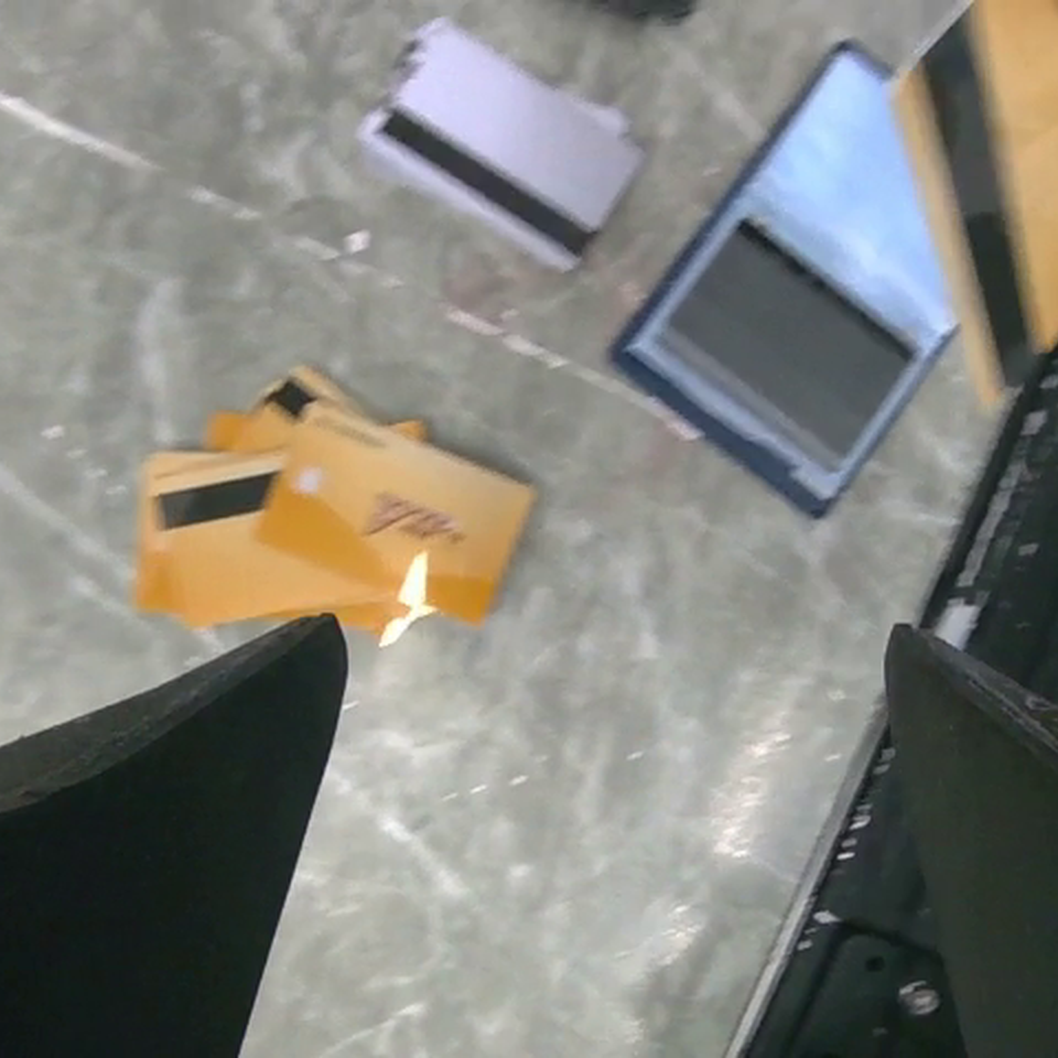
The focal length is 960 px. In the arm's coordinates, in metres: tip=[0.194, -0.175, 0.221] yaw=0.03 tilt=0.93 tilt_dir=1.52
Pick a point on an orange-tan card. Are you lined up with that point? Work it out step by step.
Orange-tan card: at (382, 501)
Going straight down, the gripper lands at: (578, 602)
Offset right in the image ≈ -0.071 m
Offset up in the image ≈ 0.036 m
Image right, in the arm's axes = (cos(yaw), sin(yaw)) = (cos(0.03), sin(0.03)) = (1.000, 0.030)
Image up, in the arm's axes = (-sin(yaw), cos(yaw)) = (-0.030, 1.000)
Move = offset right × image right + offset up × image up = -0.071 × (1.000, 0.030) + 0.036 × (-0.030, 1.000) = (-0.072, 0.034) m
Target = tip + move = (0.194, -0.175) + (-0.072, 0.034) = (0.122, -0.141) m
Length of the move = √((-0.072)² + 0.034²) = 0.080 m
Lined up (within 0.02 m)? 0.080 ≥ 0.02, so no
